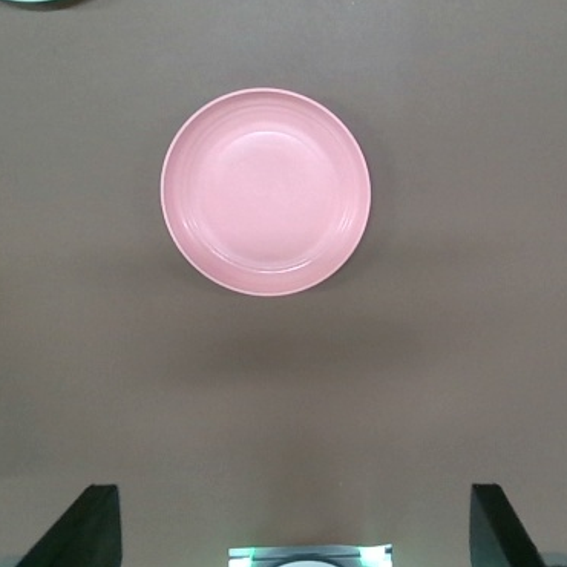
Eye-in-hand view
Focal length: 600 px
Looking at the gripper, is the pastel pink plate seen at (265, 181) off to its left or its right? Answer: left
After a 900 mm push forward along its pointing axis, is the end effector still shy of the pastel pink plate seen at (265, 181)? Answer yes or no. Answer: no
